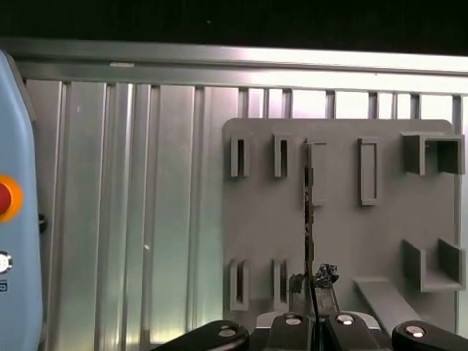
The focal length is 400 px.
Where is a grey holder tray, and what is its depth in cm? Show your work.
Position in the image: (384, 200)
Endpoints: (224, 225), (456, 225)
Span in pixels = 456 - 224 = 232 px
Actual span ~ 20.8 cm
Distance = focal length * actual span / span in pixels = 400 * 20.8 / 232 = 35.9 cm
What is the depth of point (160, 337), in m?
0.348
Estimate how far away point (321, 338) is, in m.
0.120
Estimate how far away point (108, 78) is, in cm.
35.3
